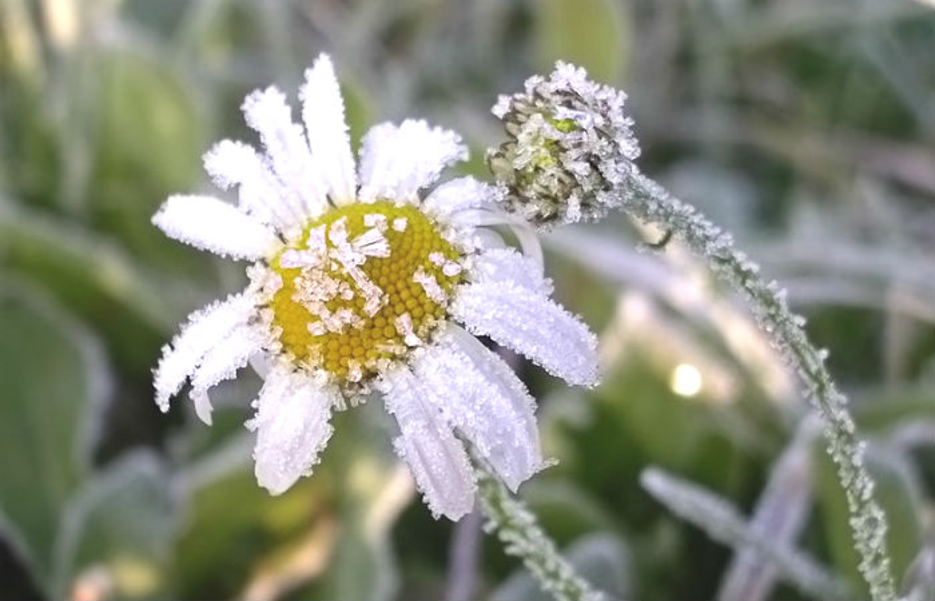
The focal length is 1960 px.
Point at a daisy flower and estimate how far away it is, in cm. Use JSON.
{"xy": [369, 295], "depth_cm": 8.5}
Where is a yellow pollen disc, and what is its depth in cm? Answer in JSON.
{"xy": [363, 289], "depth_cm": 8.5}
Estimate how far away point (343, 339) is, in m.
0.086
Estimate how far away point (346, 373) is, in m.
0.086
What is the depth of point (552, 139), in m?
0.080
